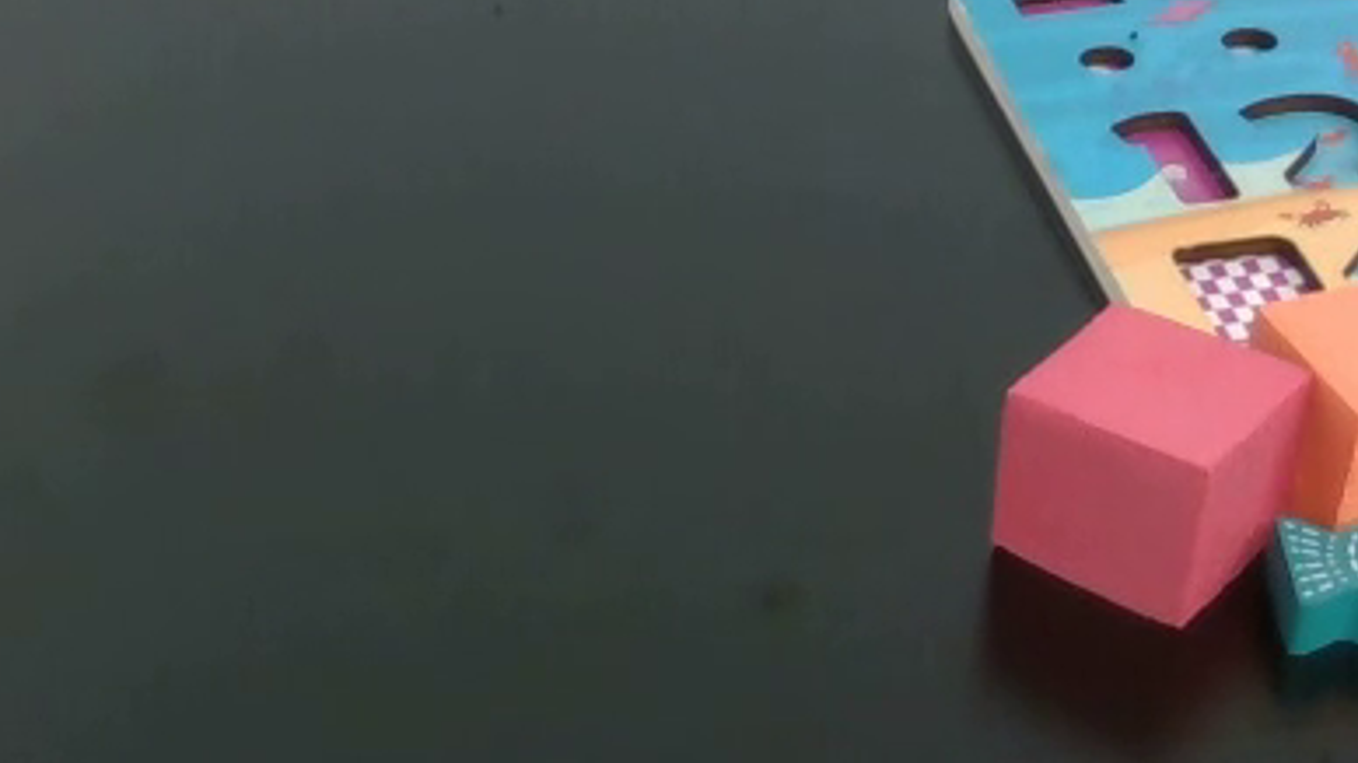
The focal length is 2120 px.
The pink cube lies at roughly 0.347 m from the camera.
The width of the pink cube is 0.050 m.
